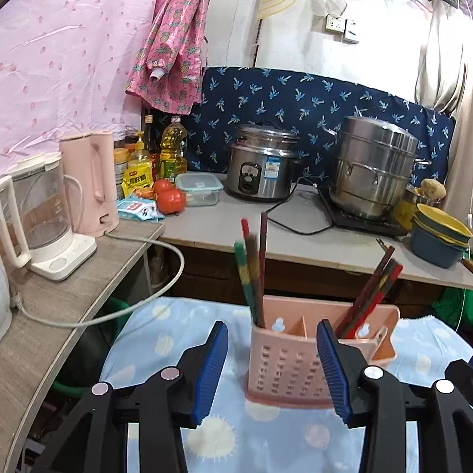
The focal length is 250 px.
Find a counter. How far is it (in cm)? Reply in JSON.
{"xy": [311, 245], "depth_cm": 64.7}
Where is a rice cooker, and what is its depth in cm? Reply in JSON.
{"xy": [263, 165], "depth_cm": 76.5}
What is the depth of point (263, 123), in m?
0.943
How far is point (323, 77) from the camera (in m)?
0.805
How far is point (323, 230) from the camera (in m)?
0.723
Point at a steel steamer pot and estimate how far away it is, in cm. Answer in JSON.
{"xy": [375, 169], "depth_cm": 66.0}
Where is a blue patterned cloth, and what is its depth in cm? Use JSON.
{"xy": [271, 455], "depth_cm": 23.8}
